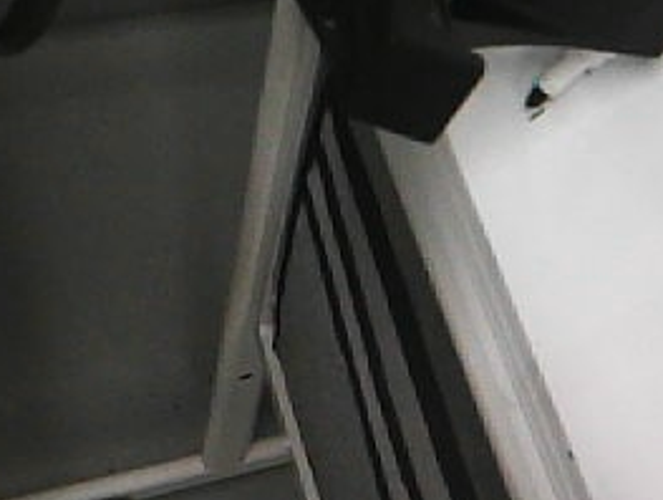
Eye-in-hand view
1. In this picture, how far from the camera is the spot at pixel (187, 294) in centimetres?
The depth is 133 cm.
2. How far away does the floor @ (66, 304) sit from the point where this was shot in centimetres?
It's about 130 cm away.
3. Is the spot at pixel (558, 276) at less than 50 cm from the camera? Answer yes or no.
Yes.
